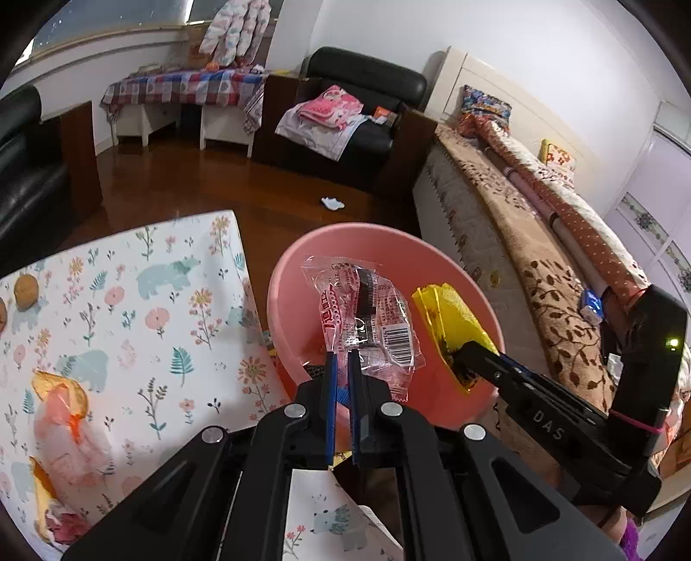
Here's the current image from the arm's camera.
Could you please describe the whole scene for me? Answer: A black gripper is holding a crumpled yellow wrapper at a pink bucket that has clear plastic packaging in it. To the left is a table with a patterned white cloth, with peels and other scraps on it. Behind are black armchairs, a small table with a plaid cloth and a bed along the right side.
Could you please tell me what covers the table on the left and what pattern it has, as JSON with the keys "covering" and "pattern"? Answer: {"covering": "white tablecloth", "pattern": "flowers, leaves and animals"}
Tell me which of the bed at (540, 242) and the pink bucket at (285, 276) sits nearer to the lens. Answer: pink bucket
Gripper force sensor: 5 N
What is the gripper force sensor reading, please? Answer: 5 N
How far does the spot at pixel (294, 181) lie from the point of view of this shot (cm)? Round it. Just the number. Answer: 131
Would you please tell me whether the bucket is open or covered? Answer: The bucket is open.
